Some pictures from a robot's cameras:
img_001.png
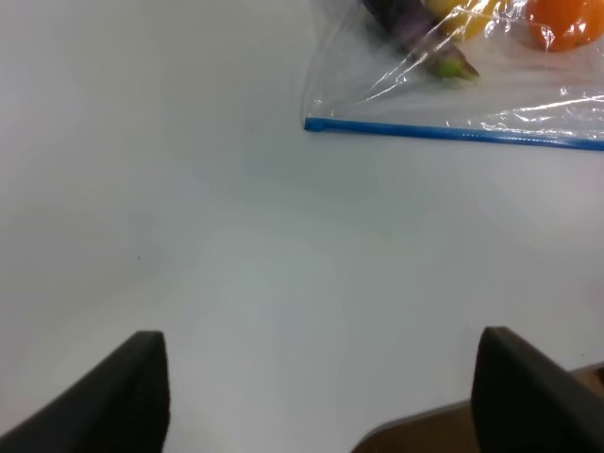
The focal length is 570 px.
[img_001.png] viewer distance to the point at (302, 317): 308 mm.
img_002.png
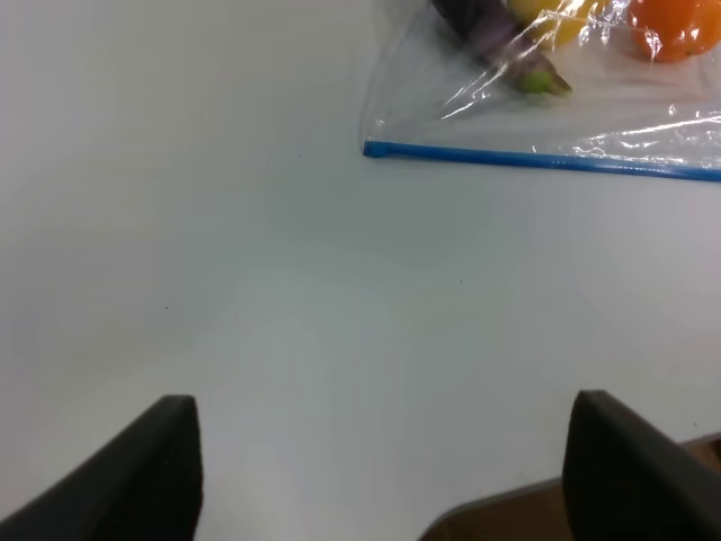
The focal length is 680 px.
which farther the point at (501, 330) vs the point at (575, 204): The point at (575, 204).
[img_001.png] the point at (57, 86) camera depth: 368 mm.
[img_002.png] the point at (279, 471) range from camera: 284 mm.
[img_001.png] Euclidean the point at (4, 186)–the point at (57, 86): 79 mm.
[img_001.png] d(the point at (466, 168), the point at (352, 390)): 169 mm.
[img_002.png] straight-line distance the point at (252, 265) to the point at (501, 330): 126 mm.
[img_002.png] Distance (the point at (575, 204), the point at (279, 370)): 194 mm.
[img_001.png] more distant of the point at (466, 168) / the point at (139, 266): The point at (466, 168).
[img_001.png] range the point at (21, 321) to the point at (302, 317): 142 mm.
